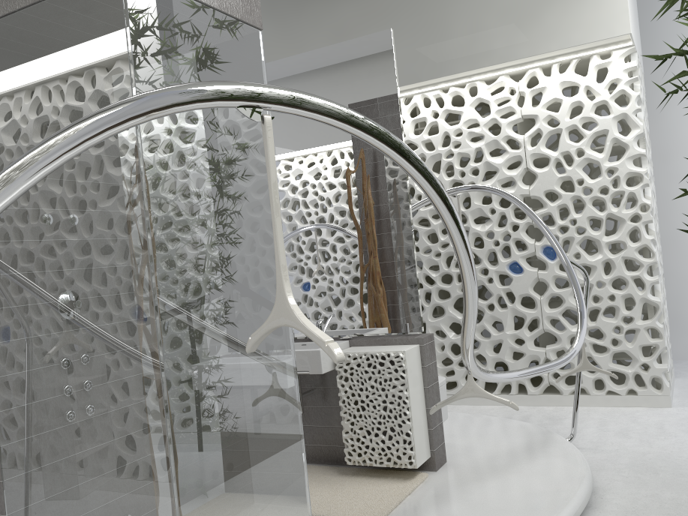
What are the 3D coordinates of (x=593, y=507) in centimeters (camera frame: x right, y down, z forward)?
(141, 141, 376)

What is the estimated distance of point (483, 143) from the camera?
6.35 meters

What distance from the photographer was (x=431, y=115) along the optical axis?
6600mm

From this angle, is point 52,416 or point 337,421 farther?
point 337,421

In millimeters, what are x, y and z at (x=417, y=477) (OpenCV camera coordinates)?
(449, 1341, 4062)

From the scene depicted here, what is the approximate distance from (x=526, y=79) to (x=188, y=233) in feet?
15.4

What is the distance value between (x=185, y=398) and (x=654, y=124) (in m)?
7.15

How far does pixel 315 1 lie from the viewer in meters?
6.66

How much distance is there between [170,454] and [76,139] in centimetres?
120

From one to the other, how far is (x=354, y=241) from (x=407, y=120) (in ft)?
8.48

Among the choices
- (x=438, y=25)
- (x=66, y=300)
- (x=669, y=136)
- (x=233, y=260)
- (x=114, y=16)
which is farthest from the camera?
(x=669, y=136)

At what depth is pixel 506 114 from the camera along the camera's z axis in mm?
6519

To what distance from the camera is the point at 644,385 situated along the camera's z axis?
20.2 ft

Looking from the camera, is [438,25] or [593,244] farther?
[593,244]

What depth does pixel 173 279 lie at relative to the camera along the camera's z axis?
223cm

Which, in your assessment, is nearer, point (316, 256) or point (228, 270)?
point (228, 270)

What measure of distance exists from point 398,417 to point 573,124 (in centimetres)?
339

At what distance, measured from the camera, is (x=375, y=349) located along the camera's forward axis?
4151mm

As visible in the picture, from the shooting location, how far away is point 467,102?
641 cm

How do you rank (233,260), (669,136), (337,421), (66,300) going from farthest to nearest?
(669,136)
(337,421)
(233,260)
(66,300)

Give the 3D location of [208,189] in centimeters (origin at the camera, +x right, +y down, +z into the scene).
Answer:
(-50, -25, 244)

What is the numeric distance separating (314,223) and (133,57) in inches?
101

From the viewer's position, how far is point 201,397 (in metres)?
2.29
